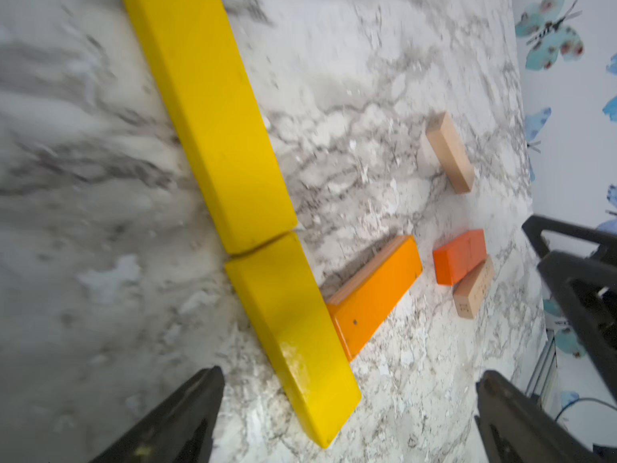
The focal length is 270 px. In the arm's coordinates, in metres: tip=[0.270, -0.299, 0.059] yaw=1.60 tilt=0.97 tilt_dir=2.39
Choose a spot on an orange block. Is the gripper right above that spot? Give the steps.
Orange block: at (359, 307)
Spot straight below the gripper: (294, 360)
Offset right in the image ~ 0.043 m
Offset up in the image ~ 0.018 m
Image right, in the arm's axes = (cos(yaw), sin(yaw)) = (cos(1.60), sin(1.60)) = (-0.029, 1.000)
Image up, in the arm's axes = (-sin(yaw), cos(yaw)) = (-1.000, -0.029)
Move = offset right * image right + offset up * image up = 0.043 * (-0.029, 1.000) + 0.018 * (-1.000, -0.029) = (-0.019, 0.042) m
New position = tip + move = (0.270, -0.299) + (-0.019, 0.042) = (0.251, -0.257) m
Distance to move = sqrt((-0.019)**2 + 0.042**2) = 0.046 m
Lined up (within 0.02 m)? 0.046 >= 0.02, so no
